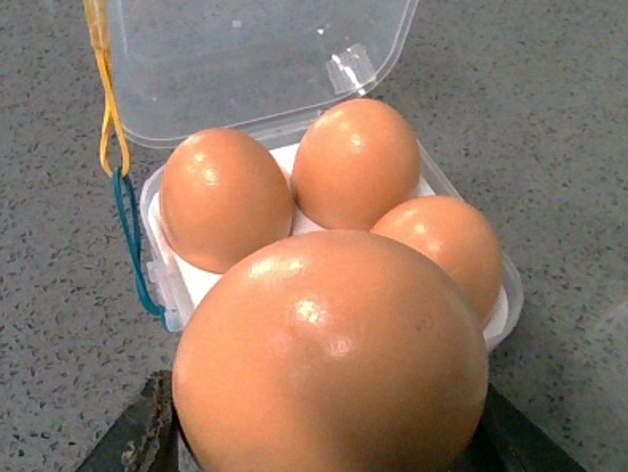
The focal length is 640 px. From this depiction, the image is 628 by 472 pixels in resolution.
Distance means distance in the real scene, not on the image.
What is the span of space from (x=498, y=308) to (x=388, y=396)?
11.7 centimetres

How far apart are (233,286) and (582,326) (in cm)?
17.9

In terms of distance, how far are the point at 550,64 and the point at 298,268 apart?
29.1 cm

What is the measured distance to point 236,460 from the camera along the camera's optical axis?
0.079m

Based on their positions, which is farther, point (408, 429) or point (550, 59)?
point (550, 59)

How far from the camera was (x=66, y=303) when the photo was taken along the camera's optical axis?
0.211 metres

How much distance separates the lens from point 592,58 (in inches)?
13.43

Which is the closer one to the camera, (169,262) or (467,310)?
(467,310)

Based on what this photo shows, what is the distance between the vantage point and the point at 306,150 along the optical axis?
204 mm

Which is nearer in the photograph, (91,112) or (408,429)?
(408,429)

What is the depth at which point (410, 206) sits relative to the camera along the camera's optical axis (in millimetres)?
181

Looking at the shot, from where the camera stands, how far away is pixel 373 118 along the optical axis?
0.200 metres

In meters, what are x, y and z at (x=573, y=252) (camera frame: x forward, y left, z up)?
(0.252, -0.098, -0.007)

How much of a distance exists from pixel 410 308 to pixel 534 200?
0.668ft

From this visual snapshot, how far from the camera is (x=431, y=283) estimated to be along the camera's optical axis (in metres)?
0.087

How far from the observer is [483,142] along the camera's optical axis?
290mm

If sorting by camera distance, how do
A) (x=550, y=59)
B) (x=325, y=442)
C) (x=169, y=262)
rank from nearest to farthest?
1. (x=325, y=442)
2. (x=169, y=262)
3. (x=550, y=59)

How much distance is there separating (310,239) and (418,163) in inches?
4.87

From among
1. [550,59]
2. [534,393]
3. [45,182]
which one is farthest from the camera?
[550,59]

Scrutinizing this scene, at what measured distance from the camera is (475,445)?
8.6 cm

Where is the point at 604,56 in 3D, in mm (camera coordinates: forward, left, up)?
(343, -149, 92)

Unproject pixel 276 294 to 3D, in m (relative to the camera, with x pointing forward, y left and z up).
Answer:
(0.083, 0.005, -0.008)
